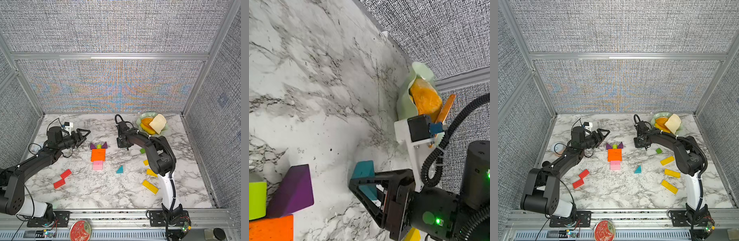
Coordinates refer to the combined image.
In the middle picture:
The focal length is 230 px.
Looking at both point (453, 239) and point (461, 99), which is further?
point (461, 99)

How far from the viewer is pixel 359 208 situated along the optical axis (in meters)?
0.359

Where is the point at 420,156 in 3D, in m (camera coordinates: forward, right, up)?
(0.292, 0.066, -0.043)

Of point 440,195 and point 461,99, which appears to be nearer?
point 440,195

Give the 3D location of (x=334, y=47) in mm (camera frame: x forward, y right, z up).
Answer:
(365, -50, 102)

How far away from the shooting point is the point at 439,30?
0.582m

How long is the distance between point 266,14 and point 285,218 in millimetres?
204

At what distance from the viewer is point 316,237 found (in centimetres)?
28.2

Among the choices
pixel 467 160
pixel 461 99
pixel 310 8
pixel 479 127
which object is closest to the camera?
pixel 467 160

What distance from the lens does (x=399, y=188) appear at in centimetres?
26.7

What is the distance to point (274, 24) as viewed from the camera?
28.0 cm

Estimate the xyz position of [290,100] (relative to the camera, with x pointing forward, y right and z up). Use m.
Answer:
(0.283, -0.088, 0.021)

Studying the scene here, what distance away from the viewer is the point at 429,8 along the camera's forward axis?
0.515m

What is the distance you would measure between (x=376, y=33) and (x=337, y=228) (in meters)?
0.355

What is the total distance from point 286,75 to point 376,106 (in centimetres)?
20.0

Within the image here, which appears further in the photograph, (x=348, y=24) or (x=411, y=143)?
(x=348, y=24)

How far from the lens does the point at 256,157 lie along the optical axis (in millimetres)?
238

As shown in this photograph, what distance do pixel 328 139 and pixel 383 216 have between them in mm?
120

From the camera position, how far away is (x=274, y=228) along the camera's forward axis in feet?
0.741

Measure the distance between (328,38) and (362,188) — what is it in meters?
0.209

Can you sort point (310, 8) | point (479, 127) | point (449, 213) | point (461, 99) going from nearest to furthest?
point (449, 213) → point (310, 8) → point (479, 127) → point (461, 99)

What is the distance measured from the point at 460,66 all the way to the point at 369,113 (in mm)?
458

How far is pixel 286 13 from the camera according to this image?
0.974 feet
